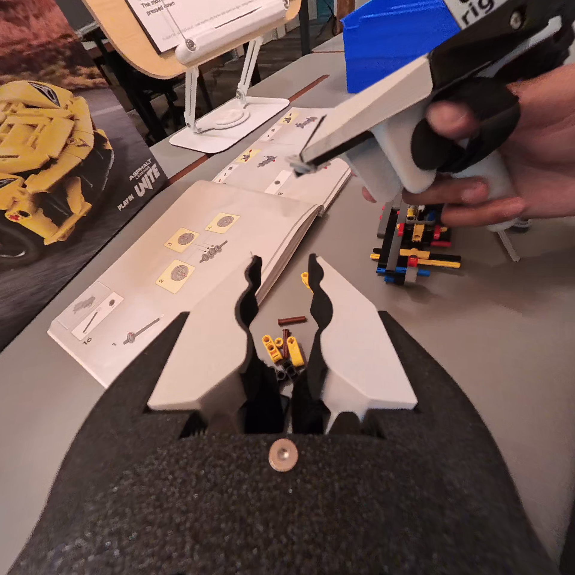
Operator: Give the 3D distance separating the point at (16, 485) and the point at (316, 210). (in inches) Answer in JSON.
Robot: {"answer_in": 13.1}
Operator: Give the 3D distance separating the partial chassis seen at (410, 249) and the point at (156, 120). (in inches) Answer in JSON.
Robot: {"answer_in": 84.4}
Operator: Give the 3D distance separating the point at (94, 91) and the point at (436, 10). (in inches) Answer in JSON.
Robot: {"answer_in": 18.2}
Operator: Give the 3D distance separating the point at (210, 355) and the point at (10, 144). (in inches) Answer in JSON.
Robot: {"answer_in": 12.7}
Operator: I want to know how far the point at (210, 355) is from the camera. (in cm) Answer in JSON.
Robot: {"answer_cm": 7.6}
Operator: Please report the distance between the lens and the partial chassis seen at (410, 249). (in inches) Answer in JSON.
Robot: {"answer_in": 8.9}
